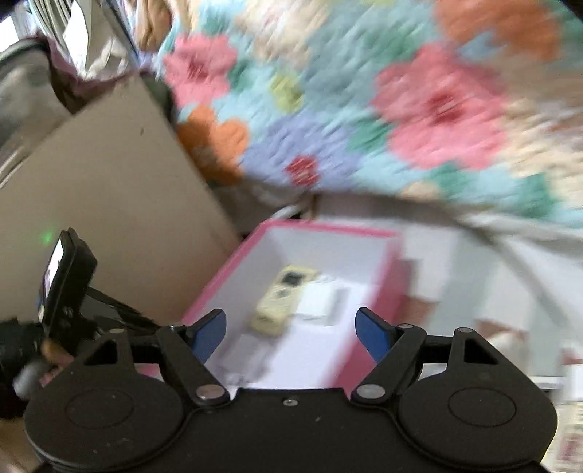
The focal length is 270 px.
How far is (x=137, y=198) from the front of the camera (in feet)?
0.981

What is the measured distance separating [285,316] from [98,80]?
45.4 cm

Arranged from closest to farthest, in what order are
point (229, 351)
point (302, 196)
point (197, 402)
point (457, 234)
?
point (197, 402)
point (457, 234)
point (229, 351)
point (302, 196)

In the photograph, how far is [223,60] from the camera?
31.5 cm

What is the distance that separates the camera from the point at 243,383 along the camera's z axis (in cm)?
32.3

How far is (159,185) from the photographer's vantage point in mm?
316

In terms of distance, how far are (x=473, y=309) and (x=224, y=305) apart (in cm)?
32.8

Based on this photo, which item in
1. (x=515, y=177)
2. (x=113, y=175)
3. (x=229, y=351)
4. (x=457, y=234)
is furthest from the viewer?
(x=229, y=351)

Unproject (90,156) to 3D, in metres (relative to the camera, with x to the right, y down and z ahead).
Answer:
(-0.236, -0.114, 0.239)

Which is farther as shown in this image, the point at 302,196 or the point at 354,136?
the point at 302,196

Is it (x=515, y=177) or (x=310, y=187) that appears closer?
(x=515, y=177)

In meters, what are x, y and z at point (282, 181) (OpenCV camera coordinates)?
(-0.011, -0.097, 0.359)

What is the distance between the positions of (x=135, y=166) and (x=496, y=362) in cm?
37.0

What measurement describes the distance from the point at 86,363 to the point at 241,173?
0.351 m

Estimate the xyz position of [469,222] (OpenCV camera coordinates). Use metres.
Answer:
(0.202, -0.035, 0.257)

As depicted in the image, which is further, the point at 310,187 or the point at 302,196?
the point at 302,196

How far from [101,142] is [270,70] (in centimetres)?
23.1

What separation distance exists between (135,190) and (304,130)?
0.228 m

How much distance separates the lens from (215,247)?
0.399 m

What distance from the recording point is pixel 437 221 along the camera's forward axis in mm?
325

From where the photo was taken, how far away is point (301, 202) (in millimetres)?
447

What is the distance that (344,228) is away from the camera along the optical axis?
319mm

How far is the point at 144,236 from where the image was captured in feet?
1.042
